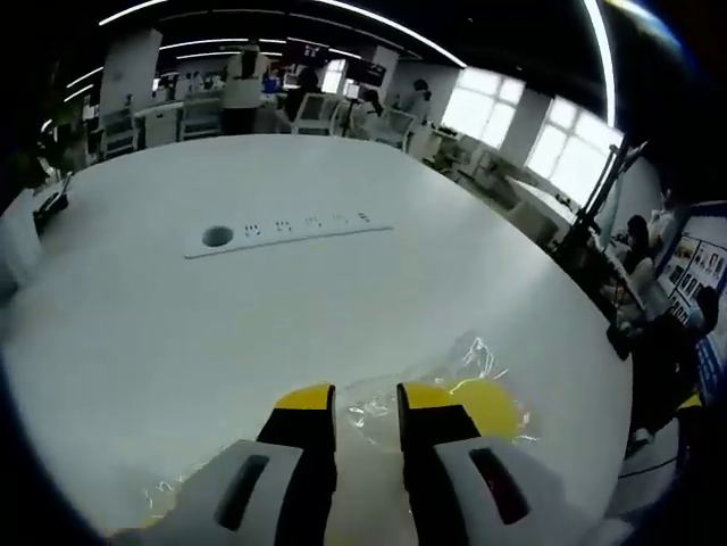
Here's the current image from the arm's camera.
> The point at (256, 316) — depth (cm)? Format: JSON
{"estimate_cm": 19.2}
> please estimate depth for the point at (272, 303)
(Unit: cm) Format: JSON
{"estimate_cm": 20.9}
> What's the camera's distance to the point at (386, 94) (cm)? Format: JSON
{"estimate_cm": 536.3}
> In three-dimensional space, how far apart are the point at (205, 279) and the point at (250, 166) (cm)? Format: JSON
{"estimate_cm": 33.7}
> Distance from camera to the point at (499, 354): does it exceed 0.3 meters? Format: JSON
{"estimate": false}
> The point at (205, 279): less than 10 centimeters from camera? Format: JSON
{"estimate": false}
